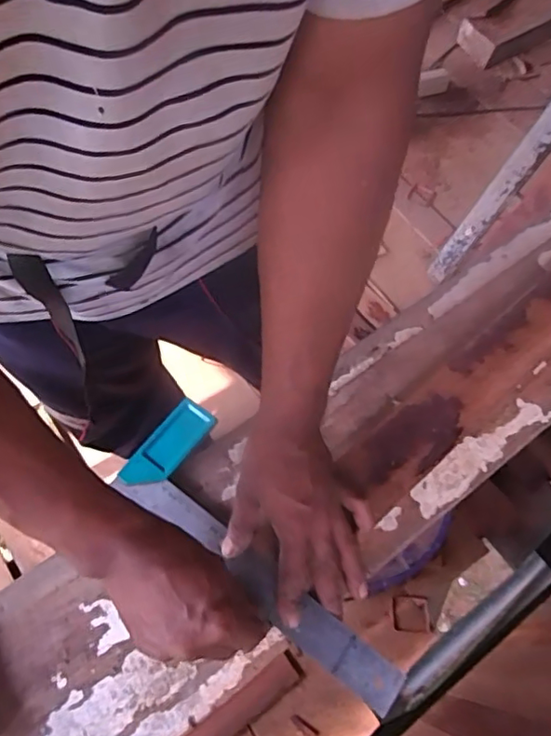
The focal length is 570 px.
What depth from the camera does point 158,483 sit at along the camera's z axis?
20.66 inches

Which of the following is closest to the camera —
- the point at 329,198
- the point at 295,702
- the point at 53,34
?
the point at 53,34

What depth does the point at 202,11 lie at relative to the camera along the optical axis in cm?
22.2

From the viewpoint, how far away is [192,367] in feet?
4.220

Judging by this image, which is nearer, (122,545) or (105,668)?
(122,545)

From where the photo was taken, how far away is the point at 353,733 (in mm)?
1006

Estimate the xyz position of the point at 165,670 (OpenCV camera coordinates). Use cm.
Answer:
(-9.1, 24.9, 46.9)

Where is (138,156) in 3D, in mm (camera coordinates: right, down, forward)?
(-67, -103, 278)

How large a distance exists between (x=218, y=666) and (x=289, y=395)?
9.29 inches

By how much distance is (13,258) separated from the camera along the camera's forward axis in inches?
15.42

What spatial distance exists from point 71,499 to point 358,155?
0.901ft

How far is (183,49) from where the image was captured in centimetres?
23.3

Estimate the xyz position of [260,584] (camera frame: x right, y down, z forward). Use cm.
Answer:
(-1.3, 18.6, 49.0)

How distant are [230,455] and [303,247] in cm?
25.6

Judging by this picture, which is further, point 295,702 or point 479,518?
point 479,518

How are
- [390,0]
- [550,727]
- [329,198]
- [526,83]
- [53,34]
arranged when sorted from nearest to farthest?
[53,34] < [390,0] < [329,198] < [550,727] < [526,83]

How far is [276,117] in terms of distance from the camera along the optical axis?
1.066ft

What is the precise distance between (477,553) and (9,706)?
94.8cm

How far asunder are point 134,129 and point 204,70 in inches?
1.60

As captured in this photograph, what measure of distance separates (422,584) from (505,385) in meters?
0.706

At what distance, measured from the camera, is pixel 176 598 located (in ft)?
1.254

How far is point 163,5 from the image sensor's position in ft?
0.692
